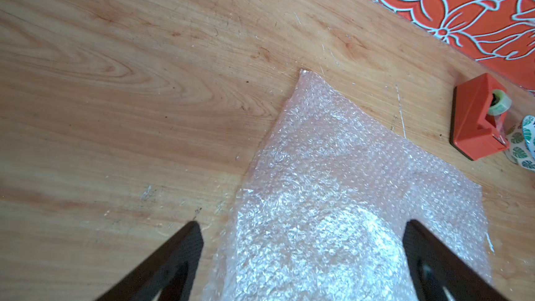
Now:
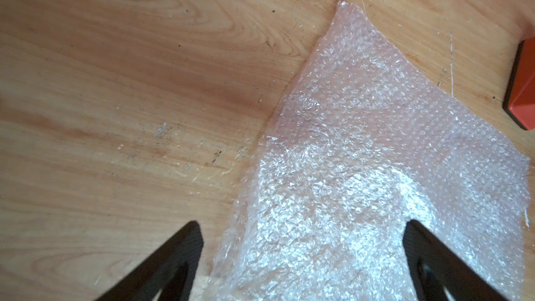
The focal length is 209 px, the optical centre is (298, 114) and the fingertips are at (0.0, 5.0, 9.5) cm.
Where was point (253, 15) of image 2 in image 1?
[230, 86]
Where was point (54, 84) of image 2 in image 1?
[50, 160]
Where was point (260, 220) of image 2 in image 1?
[239, 272]
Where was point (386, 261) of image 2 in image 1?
out of view
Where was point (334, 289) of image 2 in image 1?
out of view
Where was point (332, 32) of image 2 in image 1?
[296, 95]
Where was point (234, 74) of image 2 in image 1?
[214, 137]
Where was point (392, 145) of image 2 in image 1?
[356, 186]
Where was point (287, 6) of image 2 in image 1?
[258, 76]
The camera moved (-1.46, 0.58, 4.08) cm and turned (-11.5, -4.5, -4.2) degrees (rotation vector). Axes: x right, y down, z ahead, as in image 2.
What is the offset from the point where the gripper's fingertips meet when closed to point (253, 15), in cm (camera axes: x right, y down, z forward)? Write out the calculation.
In image 1: (230, 86)
Lens distortion: small, but non-square pixels can throw off triangulation
Estimated depth: about 21.9 cm
Right of the camera: about -4.8 cm
Down from the camera: about -9.8 cm
Offset = (right, down, depth) - fingertips = (-4.8, -9.8, 21.9) - (0.0, 5.0, 9.5) = (-4.8, -14.8, 12.4) cm
Would the fingertips close on that exact spot? no
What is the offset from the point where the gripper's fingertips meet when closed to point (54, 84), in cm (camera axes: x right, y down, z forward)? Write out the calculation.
In image 1: (50, 160)
Lens distortion: small
Corrected for the turn = (50, 160) rotated by (11.5, 4.5, 4.2) degrees = (88, 100)
Parallax in x = 88 - 54 = 34 px
Pixels from centre = 88 - 298 = -210 px
Depth = (focal length * move right - pixels from centre * move ahead) / parallax = (209 * (-1.46) - (-210) * 4.08) / 34 = (-305.14 - (-856.8)) / 34 = 551.66 / 34 = 16.2 cm
Right of the camera: about -19.1 cm
Down from the camera: about -2.2 cm
Offset = (right, down, depth) - fingertips = (-19.1, -2.2, 16.2) - (0.0, 5.0, 9.5) = (-19.1, -7.2, 6.7) cm
Would the fingertips close on that exact spot? no
